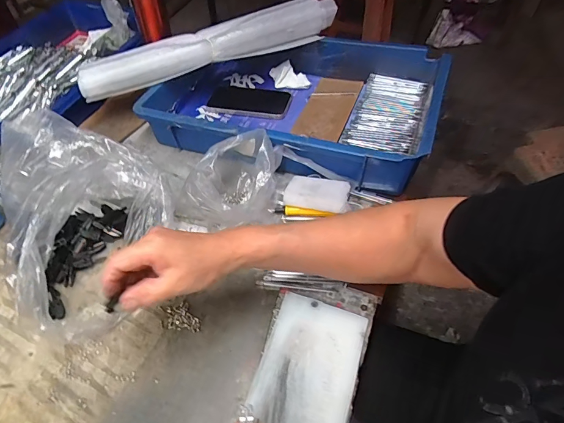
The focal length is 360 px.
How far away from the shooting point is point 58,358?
1.217 feet

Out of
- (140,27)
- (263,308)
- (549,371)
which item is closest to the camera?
(549,371)

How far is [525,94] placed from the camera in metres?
1.595

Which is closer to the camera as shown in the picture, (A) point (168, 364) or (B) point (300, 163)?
(A) point (168, 364)

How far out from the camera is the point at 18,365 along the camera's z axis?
36.4 cm

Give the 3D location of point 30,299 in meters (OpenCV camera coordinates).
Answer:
(-0.250, 0.088, 0.331)

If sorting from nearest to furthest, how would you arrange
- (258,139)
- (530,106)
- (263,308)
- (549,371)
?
(549,371)
(263,308)
(258,139)
(530,106)

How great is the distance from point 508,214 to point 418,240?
6.9 centimetres

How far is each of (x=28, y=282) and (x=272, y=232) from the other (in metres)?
0.247

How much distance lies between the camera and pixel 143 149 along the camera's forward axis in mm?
600

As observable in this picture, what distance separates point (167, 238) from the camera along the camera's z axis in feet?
0.976

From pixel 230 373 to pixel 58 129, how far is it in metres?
0.357

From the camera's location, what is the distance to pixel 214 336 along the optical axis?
1.287 ft

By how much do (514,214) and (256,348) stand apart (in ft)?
0.858

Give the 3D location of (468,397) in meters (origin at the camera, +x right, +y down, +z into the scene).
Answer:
(0.135, 0.137, 0.279)

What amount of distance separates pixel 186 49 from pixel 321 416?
0.538 metres

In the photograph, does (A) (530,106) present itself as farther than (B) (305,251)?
Yes

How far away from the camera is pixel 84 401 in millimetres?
345

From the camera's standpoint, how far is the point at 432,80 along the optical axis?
630 millimetres

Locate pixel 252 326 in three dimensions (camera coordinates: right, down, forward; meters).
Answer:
(-0.034, 0.127, 0.397)

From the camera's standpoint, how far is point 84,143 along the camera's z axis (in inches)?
17.09

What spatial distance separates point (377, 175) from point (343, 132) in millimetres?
110

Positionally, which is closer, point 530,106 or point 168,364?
point 168,364
